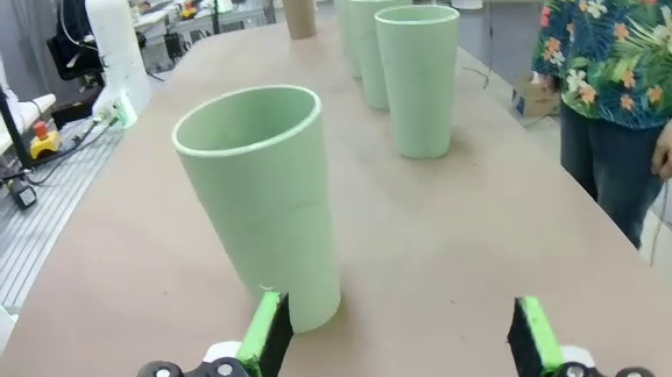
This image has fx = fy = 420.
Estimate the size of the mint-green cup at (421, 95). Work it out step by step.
True span ≈ 17.8 cm
Opposite edges: (416, 6), (425, 158)
Span in the image = sqrt((425 - 416)^2 + (158 - 6)^2) = 152 px
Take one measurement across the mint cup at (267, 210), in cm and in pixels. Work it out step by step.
True span ≈ 7.4 cm
Opposite edges: (209, 217), (329, 204)
Span in the image = sqrt((329 - 209)^2 + (217 - 204)^2) = 121 px
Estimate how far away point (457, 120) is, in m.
0.555
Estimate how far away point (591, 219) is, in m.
0.366
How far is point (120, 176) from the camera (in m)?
0.516
